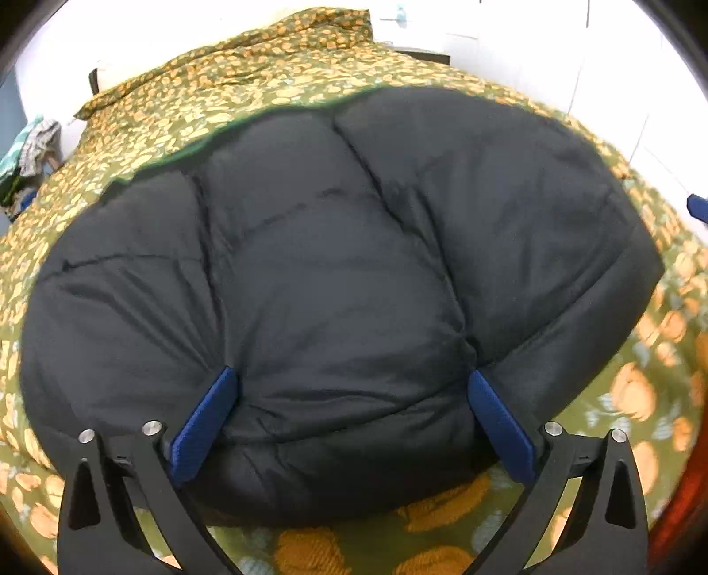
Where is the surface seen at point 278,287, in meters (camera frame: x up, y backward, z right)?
(0.003, -0.110, -0.030)

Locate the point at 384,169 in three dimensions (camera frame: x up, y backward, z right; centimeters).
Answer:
(6.8, -13.7, 1.8)

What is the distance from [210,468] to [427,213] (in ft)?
0.462

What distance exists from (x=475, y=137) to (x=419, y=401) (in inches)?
5.67

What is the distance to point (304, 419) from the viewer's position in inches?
3.39

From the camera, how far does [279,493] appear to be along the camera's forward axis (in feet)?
0.247

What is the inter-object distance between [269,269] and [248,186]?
62 mm

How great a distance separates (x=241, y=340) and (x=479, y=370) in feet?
0.312

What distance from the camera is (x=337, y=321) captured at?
0.326 ft

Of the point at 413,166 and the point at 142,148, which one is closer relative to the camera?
the point at 413,166

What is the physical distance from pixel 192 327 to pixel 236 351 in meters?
0.024

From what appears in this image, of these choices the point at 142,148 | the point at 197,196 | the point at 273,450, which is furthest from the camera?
the point at 142,148

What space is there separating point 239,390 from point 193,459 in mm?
38

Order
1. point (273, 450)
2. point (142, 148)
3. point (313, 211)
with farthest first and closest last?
point (142, 148) → point (313, 211) → point (273, 450)

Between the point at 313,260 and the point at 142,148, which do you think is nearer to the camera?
the point at 313,260

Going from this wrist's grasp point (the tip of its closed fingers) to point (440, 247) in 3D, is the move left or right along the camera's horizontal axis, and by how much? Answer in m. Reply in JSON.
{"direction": "right", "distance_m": 0.040}

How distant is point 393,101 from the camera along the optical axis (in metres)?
0.158

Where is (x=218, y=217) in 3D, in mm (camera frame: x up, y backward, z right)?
(43, -137, -75)

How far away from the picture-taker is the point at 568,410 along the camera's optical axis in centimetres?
10.8

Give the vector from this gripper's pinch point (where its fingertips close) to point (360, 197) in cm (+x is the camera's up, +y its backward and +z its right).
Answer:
(8.3, -0.1, 0.5)

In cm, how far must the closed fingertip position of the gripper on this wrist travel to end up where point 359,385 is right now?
4.1

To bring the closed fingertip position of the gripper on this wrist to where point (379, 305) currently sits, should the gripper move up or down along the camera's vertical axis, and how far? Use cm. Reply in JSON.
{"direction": "up", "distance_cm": 3.0}

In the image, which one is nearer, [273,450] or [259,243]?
[273,450]

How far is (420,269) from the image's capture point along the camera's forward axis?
0.111m

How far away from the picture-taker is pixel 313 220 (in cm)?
12.4

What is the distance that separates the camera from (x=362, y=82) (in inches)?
17.07

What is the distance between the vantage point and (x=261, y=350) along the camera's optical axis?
0.100m
